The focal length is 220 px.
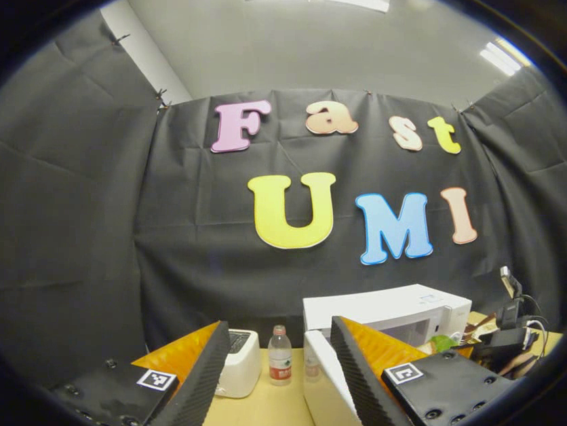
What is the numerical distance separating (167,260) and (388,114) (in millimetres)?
1382

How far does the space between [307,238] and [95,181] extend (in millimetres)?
834

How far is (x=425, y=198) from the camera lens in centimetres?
85.8

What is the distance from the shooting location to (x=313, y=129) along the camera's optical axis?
0.969 metres

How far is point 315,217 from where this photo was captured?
0.823 m

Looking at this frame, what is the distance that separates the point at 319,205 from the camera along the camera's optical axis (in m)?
0.839

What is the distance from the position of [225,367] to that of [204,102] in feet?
4.317

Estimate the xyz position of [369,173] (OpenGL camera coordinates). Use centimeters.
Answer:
(38.3, 20.1, -89.4)

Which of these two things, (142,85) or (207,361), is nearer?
(207,361)

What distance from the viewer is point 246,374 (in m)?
0.388

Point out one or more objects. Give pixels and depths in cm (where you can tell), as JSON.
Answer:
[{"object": "water bottle", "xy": [280, 364]}, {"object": "white toaster", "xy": [241, 370], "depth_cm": 37.2}, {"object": "open door", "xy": [326, 389]}, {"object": "microwave", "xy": [384, 308], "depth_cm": 46.7}]

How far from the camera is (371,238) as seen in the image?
31.81 inches

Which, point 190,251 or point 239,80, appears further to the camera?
point 239,80

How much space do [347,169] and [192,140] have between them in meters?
0.734

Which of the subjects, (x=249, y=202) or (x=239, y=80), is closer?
(x=249, y=202)

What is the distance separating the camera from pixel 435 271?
2.476ft

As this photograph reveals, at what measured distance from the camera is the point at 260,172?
0.886 metres

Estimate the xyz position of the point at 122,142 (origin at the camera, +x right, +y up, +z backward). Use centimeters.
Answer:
(-67.8, 35.7, -69.0)
